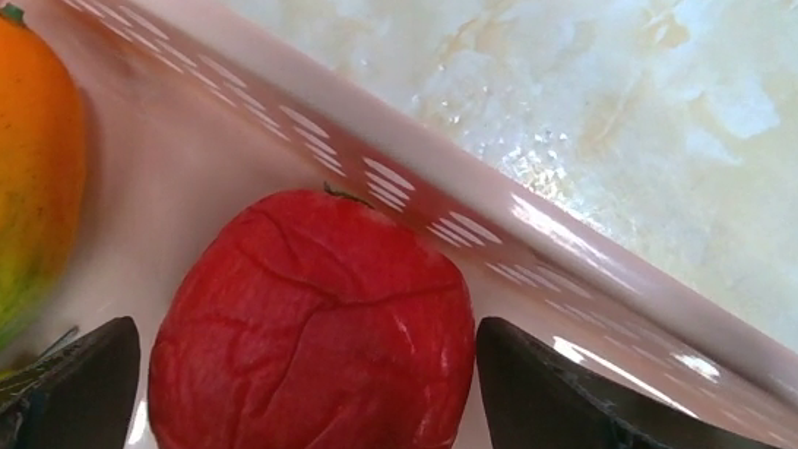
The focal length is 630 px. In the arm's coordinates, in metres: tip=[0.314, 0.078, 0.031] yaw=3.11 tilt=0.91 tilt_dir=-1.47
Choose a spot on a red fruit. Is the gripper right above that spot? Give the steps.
Red fruit: pixel (313, 363)
Where the gripper would land: (308, 331)
Gap right in the picture ≈ 0.009 m
Gap up in the picture ≈ 0.000 m
Picture right, in the arm's axes = (cos(yaw), sin(yaw)) = (cos(3.11), sin(3.11)) = (-1.000, 0.032)
Picture up, in the arm's axes = (-sin(yaw), cos(yaw)) = (-0.032, -1.000)
Move = gap right × picture right + gap up × picture up = 0.009 × (-1.000, 0.032) + 0.000 × (-0.032, -1.000) = (-0.009, 0.000) m
Goal = tip + move = (0.314, 0.078) + (-0.009, 0.000) = (0.305, 0.078) m
Distance to move = √((-0.009)² + 0.000²) = 0.009 m
Lined up (within 0.02 m)? 0.009 < 0.02, so yes
